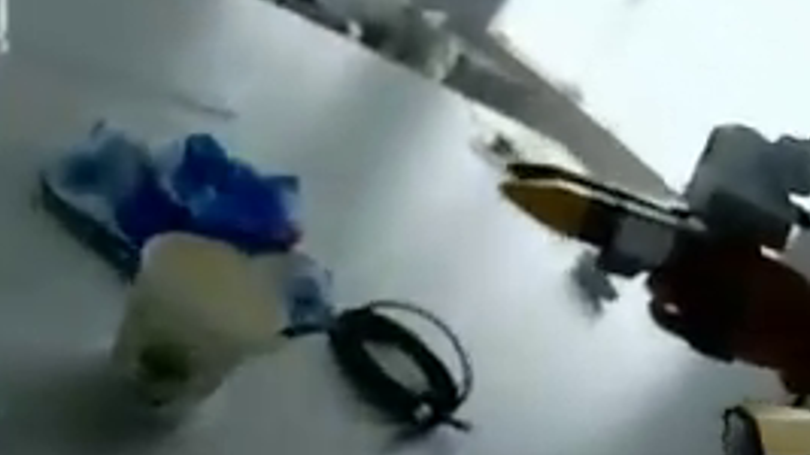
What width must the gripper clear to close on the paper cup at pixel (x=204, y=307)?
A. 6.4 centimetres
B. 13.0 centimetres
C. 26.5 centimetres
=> A
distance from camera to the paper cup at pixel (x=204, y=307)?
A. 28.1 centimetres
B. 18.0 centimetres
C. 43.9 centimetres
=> A
